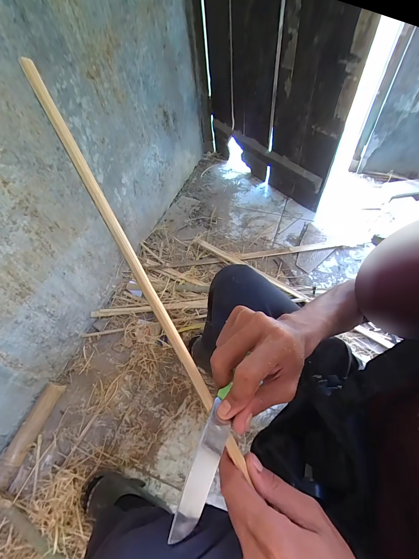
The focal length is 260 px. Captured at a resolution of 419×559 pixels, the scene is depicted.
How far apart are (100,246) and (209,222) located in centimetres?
59.2

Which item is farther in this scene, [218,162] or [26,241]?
[218,162]

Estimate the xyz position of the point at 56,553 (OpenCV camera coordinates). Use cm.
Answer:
(-39.3, 70.2, 67.4)

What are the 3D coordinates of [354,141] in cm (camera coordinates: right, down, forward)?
(78.0, -74.2, 141.4)

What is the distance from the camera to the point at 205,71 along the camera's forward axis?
1604 mm

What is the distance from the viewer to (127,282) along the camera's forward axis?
1.214 meters

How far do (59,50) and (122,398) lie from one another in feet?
3.564

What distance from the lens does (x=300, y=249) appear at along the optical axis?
124.7 cm

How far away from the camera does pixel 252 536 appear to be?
7.73 inches

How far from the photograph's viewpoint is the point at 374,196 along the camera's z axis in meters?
1.434

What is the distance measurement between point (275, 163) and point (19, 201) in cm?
117.4

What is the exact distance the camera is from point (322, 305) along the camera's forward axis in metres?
0.394

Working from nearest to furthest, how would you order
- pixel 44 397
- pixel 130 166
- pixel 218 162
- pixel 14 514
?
1. pixel 14 514
2. pixel 44 397
3. pixel 130 166
4. pixel 218 162

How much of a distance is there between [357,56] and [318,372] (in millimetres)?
984

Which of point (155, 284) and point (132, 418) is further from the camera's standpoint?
point (155, 284)

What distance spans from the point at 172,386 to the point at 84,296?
0.488 meters

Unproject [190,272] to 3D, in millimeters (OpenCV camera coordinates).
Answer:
(-87, -33, 1192)

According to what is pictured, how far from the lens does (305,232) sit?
1320 mm

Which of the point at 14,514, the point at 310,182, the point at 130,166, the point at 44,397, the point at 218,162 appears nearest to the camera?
the point at 14,514

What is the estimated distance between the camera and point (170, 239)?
4.382 feet

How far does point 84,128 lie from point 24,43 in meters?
0.239

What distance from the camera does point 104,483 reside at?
29.21 inches
